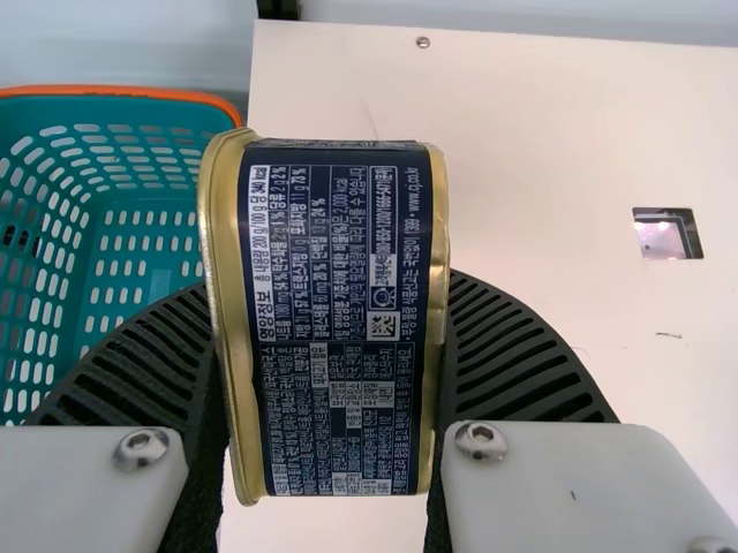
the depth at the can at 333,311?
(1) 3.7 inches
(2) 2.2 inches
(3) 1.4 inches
1
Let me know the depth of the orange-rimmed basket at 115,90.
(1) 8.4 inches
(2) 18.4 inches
2
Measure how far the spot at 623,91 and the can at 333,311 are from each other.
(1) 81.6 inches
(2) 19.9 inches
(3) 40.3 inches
2
